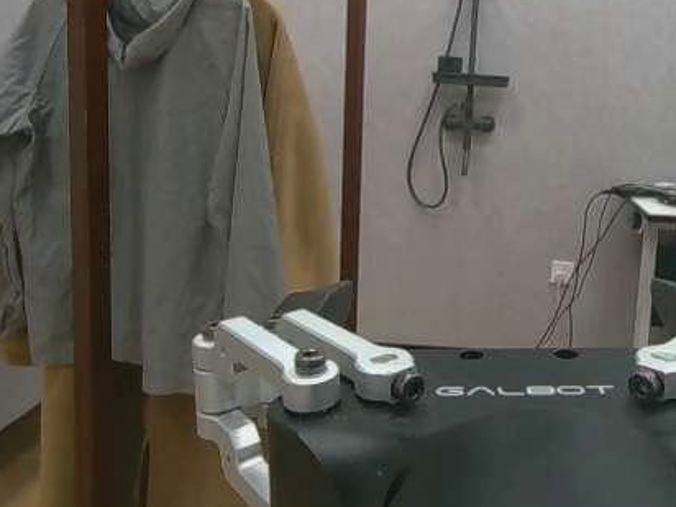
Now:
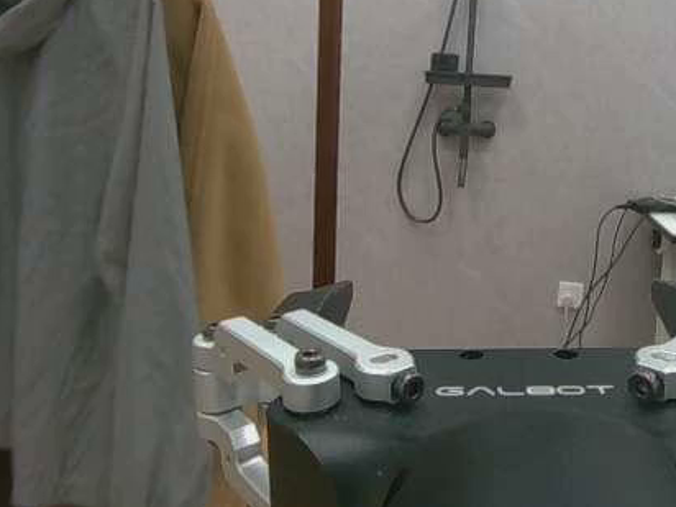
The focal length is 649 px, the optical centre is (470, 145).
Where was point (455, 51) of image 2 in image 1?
[459, 54]
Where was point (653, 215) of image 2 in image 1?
[634, 199]
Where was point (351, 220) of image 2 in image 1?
[366, 206]
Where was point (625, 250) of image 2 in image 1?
[609, 230]
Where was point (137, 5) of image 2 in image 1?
[235, 26]
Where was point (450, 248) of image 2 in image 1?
[454, 231]
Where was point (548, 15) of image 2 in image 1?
[542, 22]
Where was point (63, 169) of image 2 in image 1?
[180, 145]
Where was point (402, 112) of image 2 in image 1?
[411, 109]
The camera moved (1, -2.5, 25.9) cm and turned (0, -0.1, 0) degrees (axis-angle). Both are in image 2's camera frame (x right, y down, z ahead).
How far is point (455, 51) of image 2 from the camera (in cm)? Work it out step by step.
In image 1: (459, 54)
Lens distortion: small
With the camera's turn undone = (459, 54) rotated by (0, 0.1, 0) degrees = (460, 54)
Parallax in x = 460 − 455 = 5 px, too small to triangulate
Estimated depth ≈ 216.6 cm
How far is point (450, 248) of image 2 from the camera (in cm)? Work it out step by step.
In image 1: (454, 231)
Lens distortion: small
With the camera's turn undone = (454, 231) rotated by (0, 0.1, 0) degrees = (455, 231)
Parallax in y = 231 − 248 = -17 px
Pixels from centre = 231 − 145 = 86 px
Depth = (focal length × move down − pixels from centre × move ahead) ÷ parallax = (649 × (-2.5) − 86 × 25.9) ÷ (-17) = (-1622.5 − 2227.4) ÷ (-17) = -3849.9 ÷ (-17) = 226.5 cm
